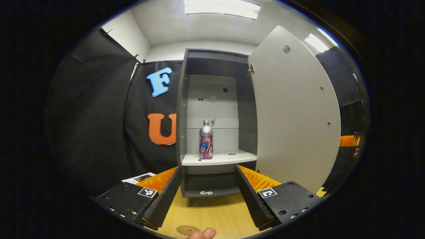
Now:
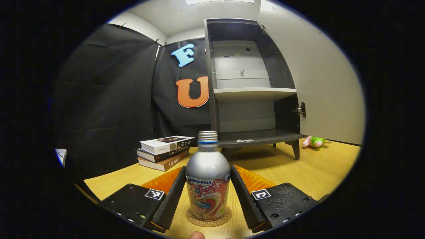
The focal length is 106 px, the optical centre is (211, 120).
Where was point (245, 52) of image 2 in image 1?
[221, 95]
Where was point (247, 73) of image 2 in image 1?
[218, 122]
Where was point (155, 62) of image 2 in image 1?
[129, 85]
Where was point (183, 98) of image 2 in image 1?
[154, 133]
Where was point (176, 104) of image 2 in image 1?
[147, 139]
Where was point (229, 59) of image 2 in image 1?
[202, 103]
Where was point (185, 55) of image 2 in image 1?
[161, 82]
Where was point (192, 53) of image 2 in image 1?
[168, 80]
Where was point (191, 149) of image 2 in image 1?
hidden
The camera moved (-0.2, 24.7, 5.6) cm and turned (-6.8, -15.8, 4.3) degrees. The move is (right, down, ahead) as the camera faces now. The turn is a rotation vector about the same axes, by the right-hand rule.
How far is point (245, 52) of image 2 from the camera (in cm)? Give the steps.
Match in image 1: (221, 95)
Lens distortion: too large to triangulate
Depth ≈ 56.8 cm
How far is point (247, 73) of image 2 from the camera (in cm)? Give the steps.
Match in image 1: (218, 122)
Lens distortion: too large to triangulate
Depth ≈ 55.8 cm
